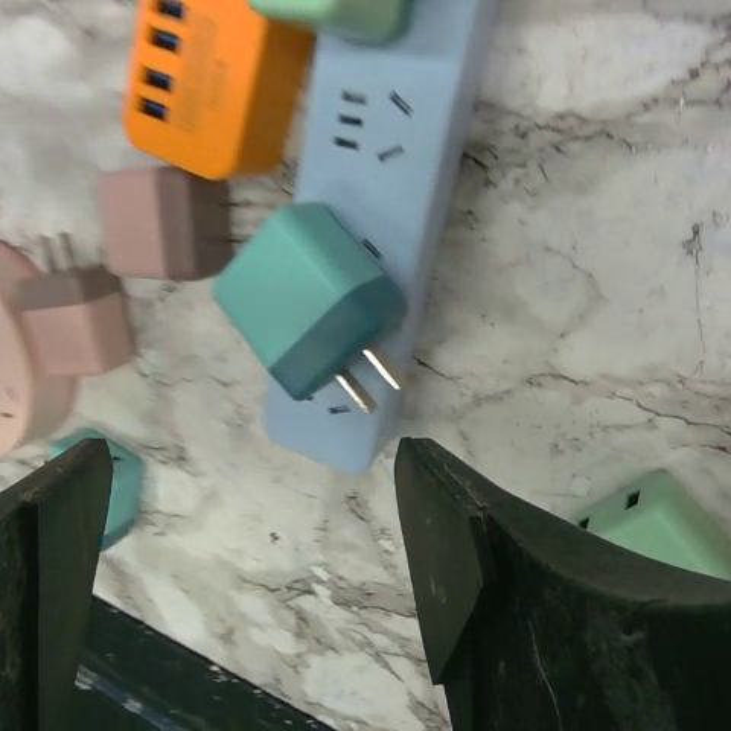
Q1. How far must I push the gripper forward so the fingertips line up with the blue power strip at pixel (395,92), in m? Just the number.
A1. 0.095

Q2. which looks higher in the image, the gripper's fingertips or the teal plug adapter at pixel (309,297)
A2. The teal plug adapter at pixel (309,297).

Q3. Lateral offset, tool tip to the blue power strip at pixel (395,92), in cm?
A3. 3.9 to the right

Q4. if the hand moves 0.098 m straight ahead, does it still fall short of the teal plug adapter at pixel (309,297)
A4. No.

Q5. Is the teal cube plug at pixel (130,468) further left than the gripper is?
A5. Yes.

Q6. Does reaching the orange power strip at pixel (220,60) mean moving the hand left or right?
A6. left

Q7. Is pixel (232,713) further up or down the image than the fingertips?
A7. Down.

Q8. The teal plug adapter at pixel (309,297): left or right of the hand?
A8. right

